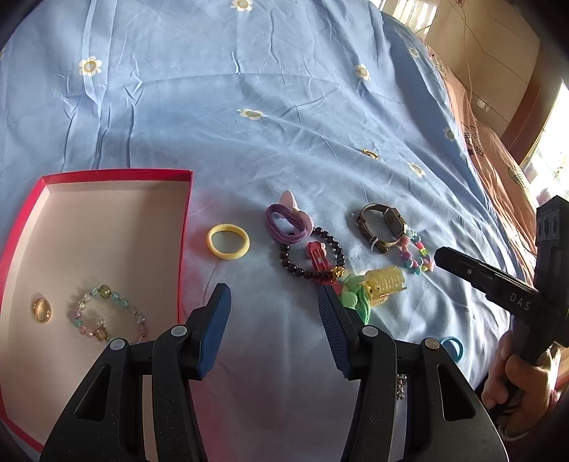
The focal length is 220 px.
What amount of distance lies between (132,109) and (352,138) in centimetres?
39.5

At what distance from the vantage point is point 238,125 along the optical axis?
29.3 centimetres

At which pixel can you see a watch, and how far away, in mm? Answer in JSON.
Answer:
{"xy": [382, 225], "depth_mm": 246}

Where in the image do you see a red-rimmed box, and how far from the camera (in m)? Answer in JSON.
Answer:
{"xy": [106, 173], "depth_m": 0.176}

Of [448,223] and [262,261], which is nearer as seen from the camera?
[262,261]

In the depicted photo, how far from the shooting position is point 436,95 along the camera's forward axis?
43.3cm

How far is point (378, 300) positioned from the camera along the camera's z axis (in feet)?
0.603

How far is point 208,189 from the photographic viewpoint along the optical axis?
0.228 metres

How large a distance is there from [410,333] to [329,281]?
0.330 ft

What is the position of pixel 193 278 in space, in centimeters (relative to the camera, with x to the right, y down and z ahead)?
(-6.5, 3.7, 16.7)

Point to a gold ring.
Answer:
[41, 310]

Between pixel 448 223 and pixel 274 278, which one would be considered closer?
pixel 274 278

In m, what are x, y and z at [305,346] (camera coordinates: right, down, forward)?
(0.023, 0.085, 0.149)

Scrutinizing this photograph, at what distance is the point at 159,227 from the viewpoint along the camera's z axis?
183 millimetres

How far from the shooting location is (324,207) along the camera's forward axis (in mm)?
240

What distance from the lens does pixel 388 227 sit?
0.808 feet

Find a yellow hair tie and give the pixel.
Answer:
(227, 242)

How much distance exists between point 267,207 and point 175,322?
0.142 meters

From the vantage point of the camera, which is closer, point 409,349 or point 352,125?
point 409,349

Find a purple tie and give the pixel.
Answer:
(288, 220)

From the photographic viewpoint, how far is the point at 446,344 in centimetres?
15.1

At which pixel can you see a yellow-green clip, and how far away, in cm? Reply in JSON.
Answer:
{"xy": [376, 284], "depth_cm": 16.9}

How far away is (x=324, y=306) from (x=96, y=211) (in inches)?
9.03
